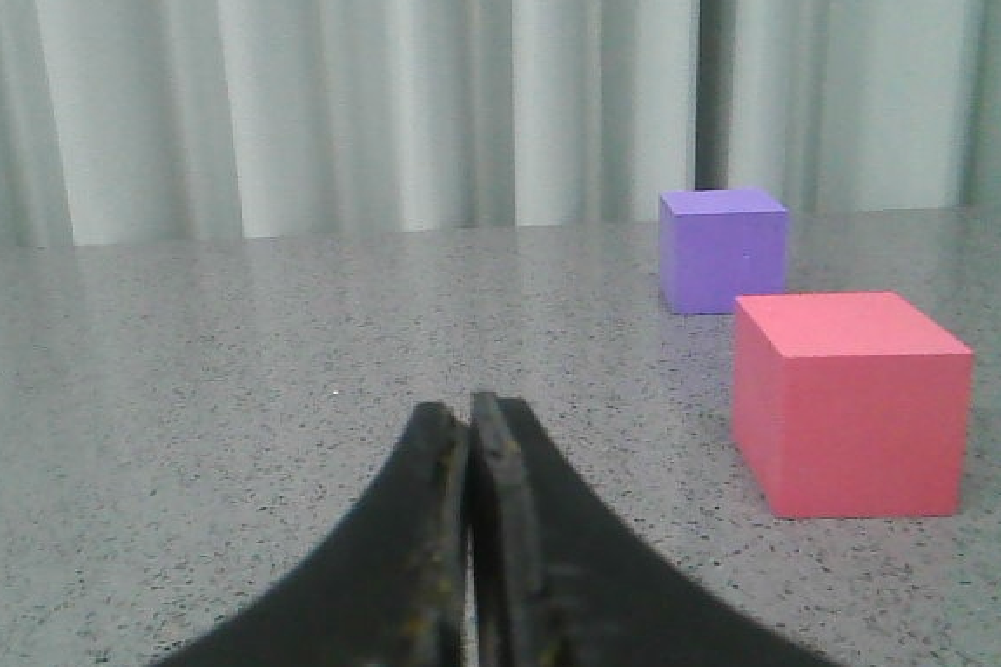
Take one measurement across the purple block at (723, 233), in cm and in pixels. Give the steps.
True size ≈ 7.3 cm
Edge pixels: (723, 190), (723, 312)
Apparent size = 312 - 190 = 122 px
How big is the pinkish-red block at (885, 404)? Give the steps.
True size ≈ 8.1 cm
Edge pixels: (733, 404), (968, 404)
Apparent size = 968 - 733 = 235 px
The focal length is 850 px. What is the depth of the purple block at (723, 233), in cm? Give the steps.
Distance from the camera = focal length × true size / apparent size = 850 × 7.3 / 122 = 50.9 cm
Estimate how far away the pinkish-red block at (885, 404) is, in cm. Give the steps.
Distance from the camera = focal length × true size / apparent size = 850 × 8.1 / 235 = 29.3 cm
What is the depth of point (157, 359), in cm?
46.9
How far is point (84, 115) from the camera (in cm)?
69.7
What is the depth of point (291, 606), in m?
0.07
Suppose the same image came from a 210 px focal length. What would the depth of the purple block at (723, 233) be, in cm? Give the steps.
Distance from the camera = focal length × true size / apparent size = 210 × 7.3 / 122 = 12.6 cm
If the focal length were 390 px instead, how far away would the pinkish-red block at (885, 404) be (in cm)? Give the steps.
Distance from the camera = focal length × true size / apparent size = 390 × 8.1 / 235 = 13.4 cm
